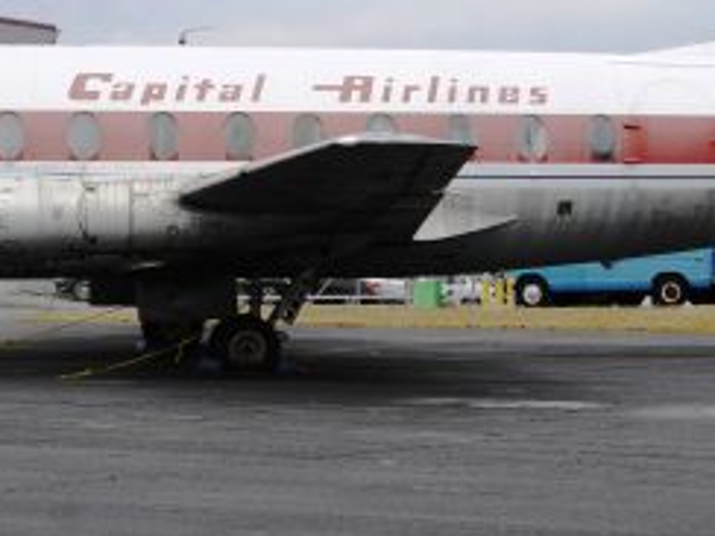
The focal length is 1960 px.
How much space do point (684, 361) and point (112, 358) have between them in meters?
8.13

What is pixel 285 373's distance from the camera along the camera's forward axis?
82.6 feet

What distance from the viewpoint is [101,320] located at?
132ft

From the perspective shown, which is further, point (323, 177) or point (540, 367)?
point (540, 367)

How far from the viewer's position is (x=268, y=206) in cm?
2328

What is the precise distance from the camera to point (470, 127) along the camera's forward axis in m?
25.9

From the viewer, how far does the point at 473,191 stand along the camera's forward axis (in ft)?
84.7

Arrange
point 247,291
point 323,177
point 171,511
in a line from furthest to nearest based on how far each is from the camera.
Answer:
point 247,291
point 323,177
point 171,511

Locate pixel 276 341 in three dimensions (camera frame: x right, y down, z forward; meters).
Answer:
(-1.03, 0.93, 25.06)

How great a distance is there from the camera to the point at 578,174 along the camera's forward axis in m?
26.2

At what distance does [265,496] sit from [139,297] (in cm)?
1242

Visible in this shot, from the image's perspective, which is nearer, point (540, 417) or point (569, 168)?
point (540, 417)

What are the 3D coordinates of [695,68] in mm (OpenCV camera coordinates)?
(4728, -2785, 27388)

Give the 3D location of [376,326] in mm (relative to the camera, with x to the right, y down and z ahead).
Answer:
(368, 1134, 38299)

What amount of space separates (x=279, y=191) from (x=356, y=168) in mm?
1085

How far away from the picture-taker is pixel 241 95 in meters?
25.5

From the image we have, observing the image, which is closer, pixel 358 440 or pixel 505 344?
pixel 358 440

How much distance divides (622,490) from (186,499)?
304cm

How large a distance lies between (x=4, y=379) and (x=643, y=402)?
8.05 meters

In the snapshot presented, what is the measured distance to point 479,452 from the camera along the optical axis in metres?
16.2

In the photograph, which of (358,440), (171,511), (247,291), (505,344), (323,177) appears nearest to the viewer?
(171,511)

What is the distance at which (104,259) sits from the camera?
23.5 m

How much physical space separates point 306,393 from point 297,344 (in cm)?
995
